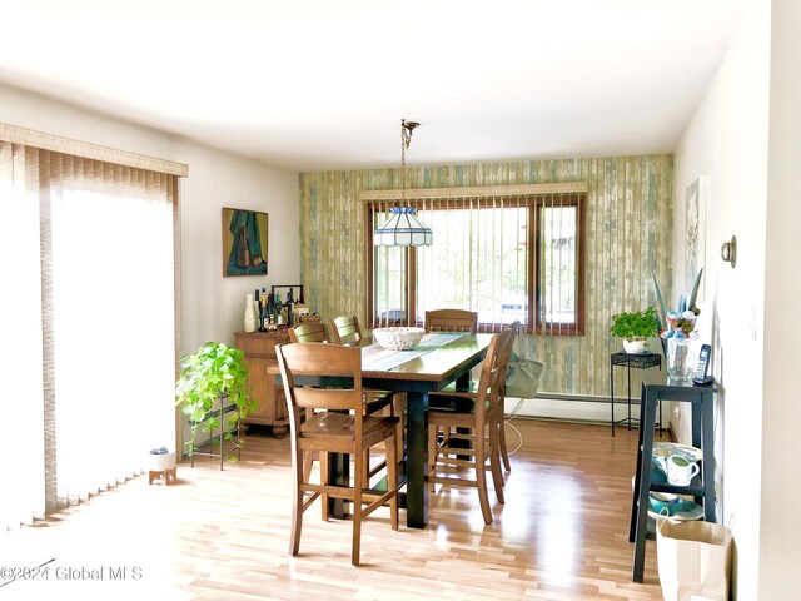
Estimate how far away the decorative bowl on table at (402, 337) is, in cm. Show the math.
Opposite edges: (372, 333), (425, 333)
Real span ≈ 33.5 cm
Span in pixels = 425 - 372 = 53 px
Focal length ≈ 650 px
Distance from the camera = focal length × real span / span in pixels = 650 × 33.5 / 53 = 410.8 cm
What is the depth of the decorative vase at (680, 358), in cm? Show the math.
Opposite edges: (679, 337), (676, 380)
Real span ≈ 20.6 cm
Span in pixels = √((679 - 676)² + (380 - 337)²) = 43 px
Distance from the camera = focal length × real span / span in pixels = 650 × 20.6 / 43 = 311.4 cm
